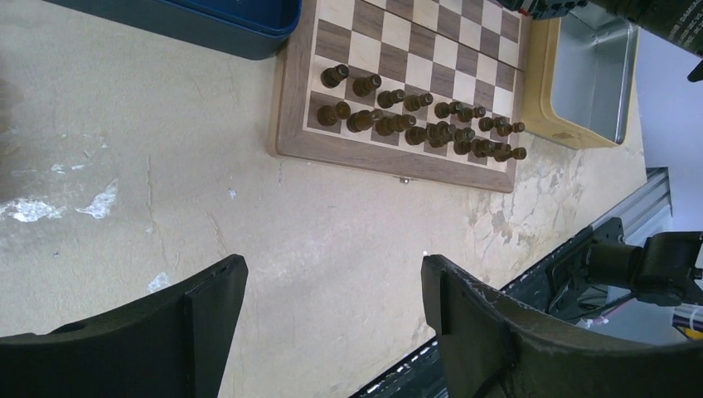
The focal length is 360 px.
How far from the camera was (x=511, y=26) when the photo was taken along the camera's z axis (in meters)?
0.406

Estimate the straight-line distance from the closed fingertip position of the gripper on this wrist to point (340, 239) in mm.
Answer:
189

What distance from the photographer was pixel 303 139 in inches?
11.34

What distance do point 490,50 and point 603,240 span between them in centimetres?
36.2

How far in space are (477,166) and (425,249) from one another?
0.106 metres

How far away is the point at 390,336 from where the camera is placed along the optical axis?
0.372 metres

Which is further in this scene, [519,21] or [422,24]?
[519,21]

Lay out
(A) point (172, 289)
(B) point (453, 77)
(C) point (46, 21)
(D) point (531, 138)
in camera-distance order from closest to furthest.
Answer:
(A) point (172, 289), (C) point (46, 21), (B) point (453, 77), (D) point (531, 138)

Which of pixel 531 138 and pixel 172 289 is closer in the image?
pixel 172 289

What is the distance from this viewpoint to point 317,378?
0.332 metres

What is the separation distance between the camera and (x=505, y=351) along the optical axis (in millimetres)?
75

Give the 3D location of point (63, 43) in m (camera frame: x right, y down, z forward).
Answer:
(-0.190, -0.103, 0.229)

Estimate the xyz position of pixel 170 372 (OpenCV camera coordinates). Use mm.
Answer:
(-45, 41, 86)

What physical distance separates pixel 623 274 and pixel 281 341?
46.3cm

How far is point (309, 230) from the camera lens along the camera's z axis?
321 mm

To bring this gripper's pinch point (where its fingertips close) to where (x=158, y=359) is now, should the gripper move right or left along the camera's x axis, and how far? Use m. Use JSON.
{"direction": "left", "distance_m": 0.038}

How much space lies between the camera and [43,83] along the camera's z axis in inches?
8.84

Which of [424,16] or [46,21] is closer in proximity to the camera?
[46,21]

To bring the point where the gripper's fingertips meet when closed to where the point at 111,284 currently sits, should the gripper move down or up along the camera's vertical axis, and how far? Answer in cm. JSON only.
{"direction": "down", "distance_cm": 3.3}

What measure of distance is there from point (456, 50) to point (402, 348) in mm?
317

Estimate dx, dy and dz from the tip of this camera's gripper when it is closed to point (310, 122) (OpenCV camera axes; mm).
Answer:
(-30, -90, 141)

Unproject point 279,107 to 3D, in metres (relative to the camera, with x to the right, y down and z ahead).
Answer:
(-0.060, -0.074, 0.278)

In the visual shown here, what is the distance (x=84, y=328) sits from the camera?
7.1 cm

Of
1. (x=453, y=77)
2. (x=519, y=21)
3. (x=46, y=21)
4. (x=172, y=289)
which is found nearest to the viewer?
(x=172, y=289)

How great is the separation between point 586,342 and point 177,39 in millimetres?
301

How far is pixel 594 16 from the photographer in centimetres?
50.0

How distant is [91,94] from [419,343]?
14.60 inches
